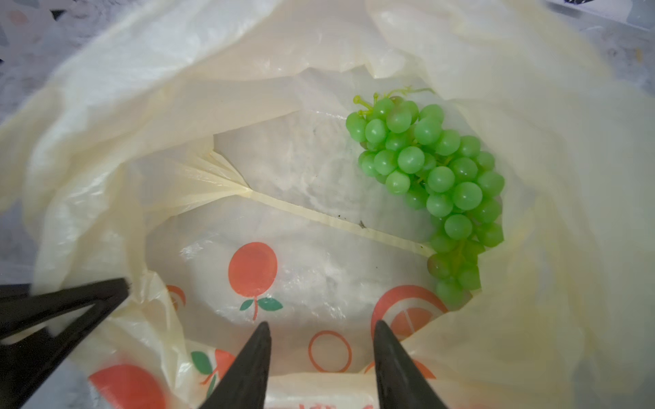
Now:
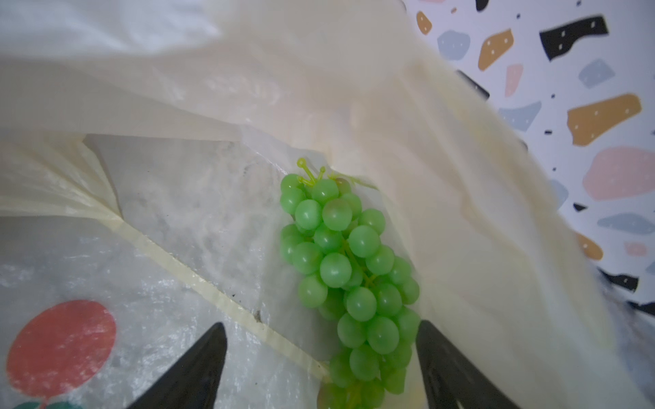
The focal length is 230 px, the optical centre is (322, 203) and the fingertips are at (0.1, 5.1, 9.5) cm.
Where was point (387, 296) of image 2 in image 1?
[462, 167]
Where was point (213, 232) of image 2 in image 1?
[310, 183]
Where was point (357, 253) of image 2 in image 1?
[425, 142]
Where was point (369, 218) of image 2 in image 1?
[427, 112]
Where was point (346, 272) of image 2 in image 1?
[420, 156]
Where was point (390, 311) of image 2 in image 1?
[469, 176]
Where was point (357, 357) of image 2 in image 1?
[450, 223]
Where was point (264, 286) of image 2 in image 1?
[360, 206]
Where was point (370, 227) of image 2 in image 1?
[430, 117]
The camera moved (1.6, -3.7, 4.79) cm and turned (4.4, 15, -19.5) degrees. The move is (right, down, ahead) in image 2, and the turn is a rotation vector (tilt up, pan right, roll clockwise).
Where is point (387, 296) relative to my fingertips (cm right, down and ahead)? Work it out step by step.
Same point in image 1: (462, 167)
Lens distortion: small, but non-square pixels can throw off triangulation
Estimated depth ≈ 14.1 cm
Right of the camera ≈ 3.9 cm
Down from the camera ≈ 5.3 cm
Offset = (right, down, depth) − fingertips = (3.9, 5.3, 14.1) − (0.1, 5.1, 9.5) = (3.8, 0.2, 4.6) cm
Between the fingers? no
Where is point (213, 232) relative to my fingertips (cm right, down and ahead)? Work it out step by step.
Same point in image 1: (310, 183)
Lens distortion: small
Without the rotation = (310, 183) rotated by (-4.4, -15, 19.5) degrees = (254, 187)
Parallax in y = 187 − 232 = -45 px
Pixels from centre = 187 − 203 = -16 px
Depth = (focal length × move down − pixels from centre × move ahead) / parallax = (230 × (-3.7) − (-16) × 4.79) / (-45) = (-851 − (-76.64)) / (-45) = -774.36 / (-45) = 17.2 cm
Right of the camera ≈ -8.2 cm
Down from the camera ≈ 2.0 cm
Offset = (right, down, depth) − fingertips = (-8.2, 2.0, 17.2) − (0.1, 5.1, 9.5) = (-8.3, -3.1, 7.7) cm
Between the fingers? no
